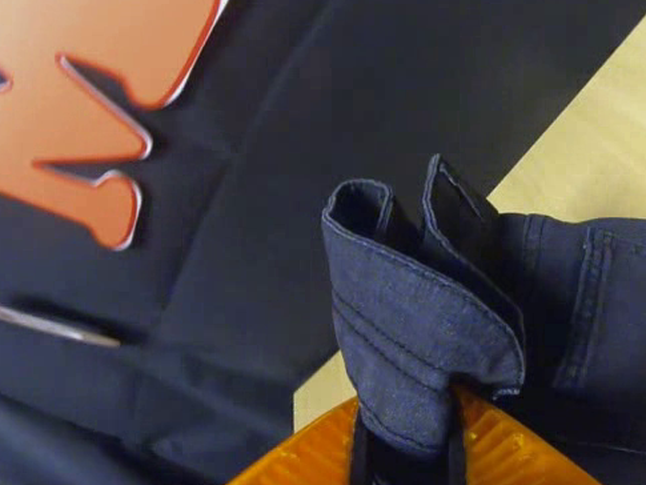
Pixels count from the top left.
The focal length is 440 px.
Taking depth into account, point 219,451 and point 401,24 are 947 millimetres apart.
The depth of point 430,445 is 106 millimetres.
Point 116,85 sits 323 millimetres from the camera.
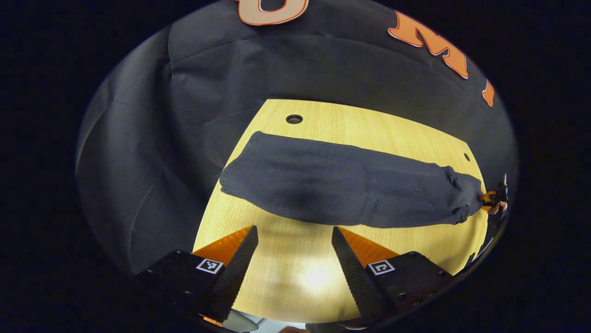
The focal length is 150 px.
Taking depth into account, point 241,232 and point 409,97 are 582 millimetres apart.
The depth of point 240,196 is 208 millimetres.
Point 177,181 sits 510 millimetres from the camera.
